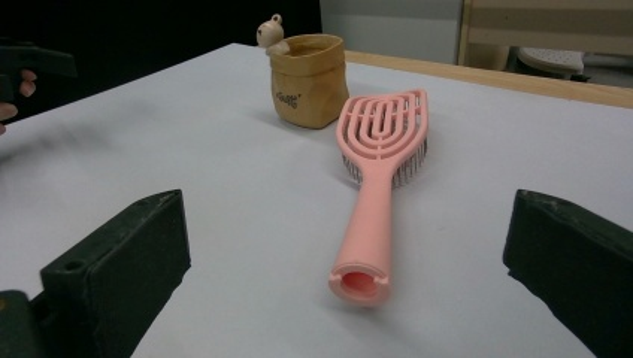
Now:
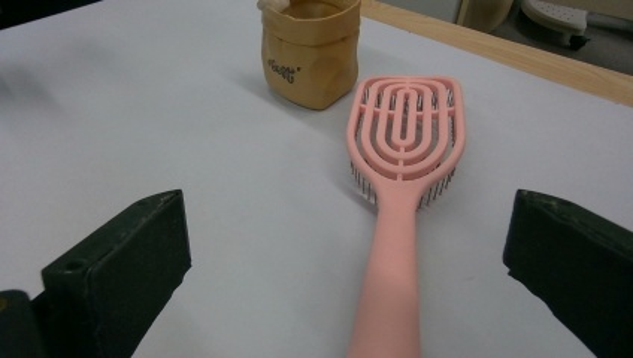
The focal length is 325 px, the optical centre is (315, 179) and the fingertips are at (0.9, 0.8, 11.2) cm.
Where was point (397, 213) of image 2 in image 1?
[375, 181]
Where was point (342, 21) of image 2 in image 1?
[330, 55]
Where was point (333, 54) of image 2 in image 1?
[325, 81]
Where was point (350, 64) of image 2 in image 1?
[341, 91]
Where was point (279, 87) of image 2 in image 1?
[286, 113]
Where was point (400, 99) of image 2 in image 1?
[380, 107]
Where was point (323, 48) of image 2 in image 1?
[316, 77]
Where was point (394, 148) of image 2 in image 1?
[374, 138]
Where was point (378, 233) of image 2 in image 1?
[360, 198]
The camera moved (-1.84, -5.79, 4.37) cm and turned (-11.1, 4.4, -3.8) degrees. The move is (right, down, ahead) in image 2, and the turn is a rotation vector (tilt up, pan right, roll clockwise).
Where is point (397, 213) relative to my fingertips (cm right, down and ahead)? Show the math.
Same point in image 1: (375, 181)
Lens distortion: small
Without the rotation = (375, 181) rotated by (11.1, -4.4, 3.8) degrees = (352, 121)
Shift in y = 121 − 213 = -92 px
Pixels from centre = 121 − 179 = -58 px
Depth = (focal length × move down − pixels from centre × move ahead) ÷ shift = (325 × (-5.79) − (-58) × 4.37) ÷ (-92) = (-1881.75 − (-253.46)) ÷ (-92) = -1628.29 ÷ (-92) = 17.7 cm
Right of the camera = (x − centre x) × depth ÷ focal length = (397 − 315) × 17.7 ÷ 325 = 4.5 cm
Down from the camera = (y − centre y) × depth ÷ focal length = (213 − 179) × 17.7 ÷ 325 = 1.9 cm
From the fingertips = (right, down, depth) − fingertips = (4.5, 1.9, 17.7) − (0.9, 0.8, 11.2) = (3.6, 1.1, 6.5) cm
Would the fingertips close on that exact spot? no
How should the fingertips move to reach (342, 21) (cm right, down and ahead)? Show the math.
Same point in image 1: (330, 55)
Lens distortion: small
Without the rotation = (330, 55) rotated by (11.1, -4.4, 3.8) degrees = (316, -23)
Shift in y = -23 − 21 = -44 px
Pixels from centre = -23 − 179 = -202 px
Depth = (focal length × move down − pixels from centre × move ahead) ÷ shift = (325 × (-5.79) − (-202) × 4.37) ÷ (-44) = (-1881.75 − (-882.74)) ÷ (-44) = -999.01 ÷ (-44) = 22.7 cm
Right of the camera = (x − centre x) × depth ÷ focal length = (342 − 315) × 22.7 ÷ 325 = 1.9 cm
Down from the camera = (y − centre y) × depth ÷ focal length = (21 − 179) × 22.7 ÷ 325 = -11.0 cm
From the fingertips = (right, down, depth) − fingertips = (1.9, -11.0, 22.7) − (0.9, 0.8, 11.2) = (1.0, -11.8, 11.5) cm
Would the fingertips close on that exact spot? no
